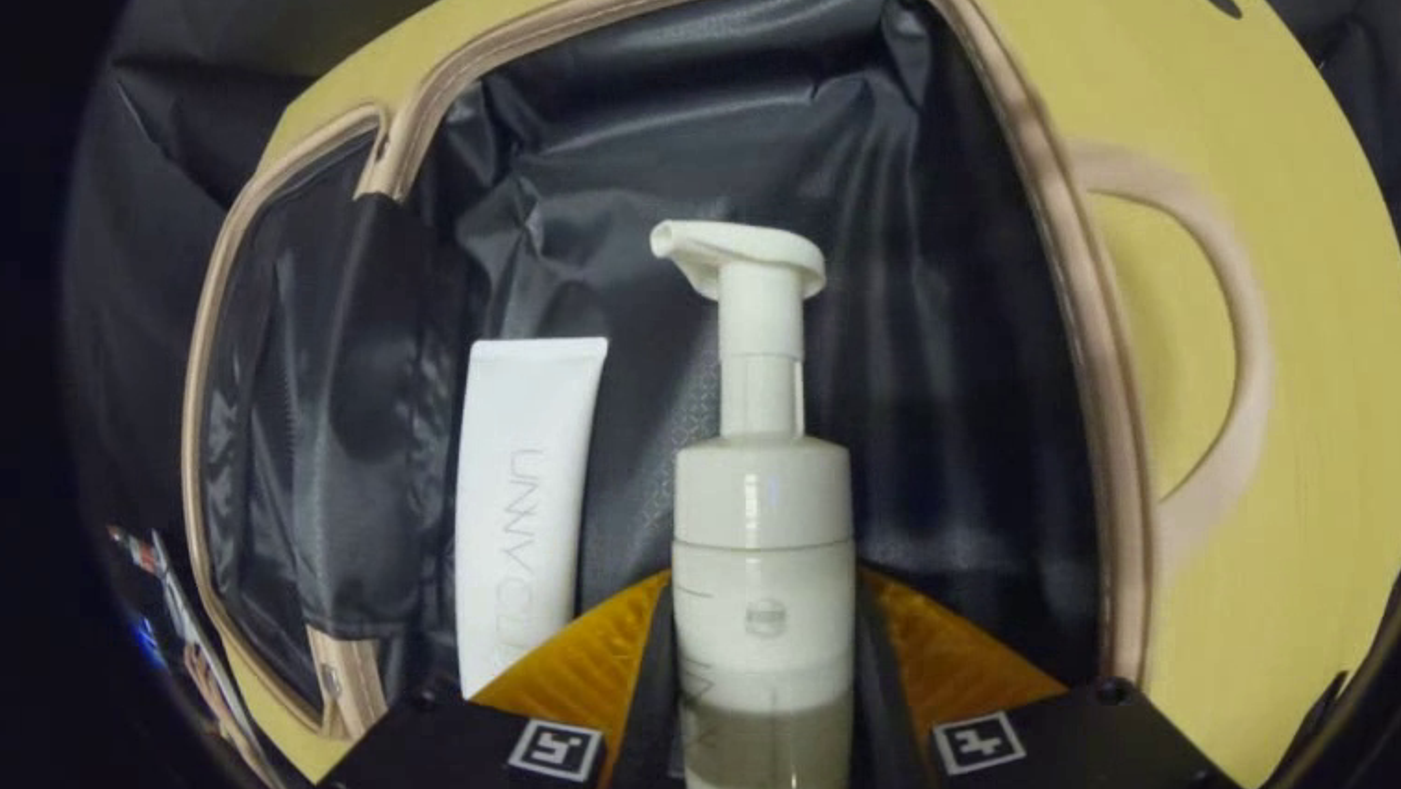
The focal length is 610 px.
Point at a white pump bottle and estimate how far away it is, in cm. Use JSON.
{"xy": [765, 567], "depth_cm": 11.0}
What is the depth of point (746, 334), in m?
0.13
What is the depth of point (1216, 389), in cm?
19.9
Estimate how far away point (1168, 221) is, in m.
0.22
